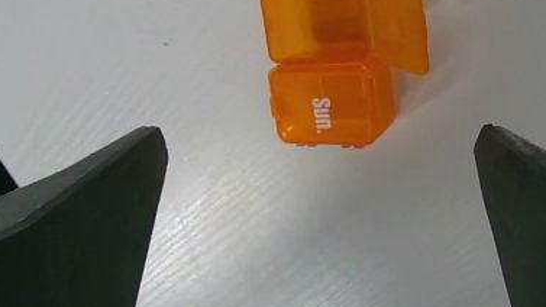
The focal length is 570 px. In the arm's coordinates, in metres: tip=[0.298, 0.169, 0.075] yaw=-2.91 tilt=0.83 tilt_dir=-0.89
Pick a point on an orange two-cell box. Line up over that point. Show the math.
Orange two-cell box: pixel (338, 31)
Where the gripper would land: (375, 106)
Gap right in the picture ≈ -0.014 m
Gap up in the picture ≈ 0.025 m
Picture right, in the arm's axes = (cos(yaw), sin(yaw)) = (cos(-2.91), sin(-2.91)) = (-0.973, -0.230)
Picture up, in the arm's axes = (-sin(yaw), cos(yaw)) = (0.230, -0.973)
Move = gap right * picture right + gap up * picture up = -0.014 * (-0.973, -0.230) + 0.025 * (0.230, -0.973) = (0.019, -0.021) m
Goal = tip + move = (0.298, 0.169) + (0.019, -0.021) = (0.317, 0.148) m
Length of the move = sqrt(0.019^2 + (-0.021)^2) = 0.028 m
Lined up already (within 0.02 m)? 0.028 >= 0.02, so no
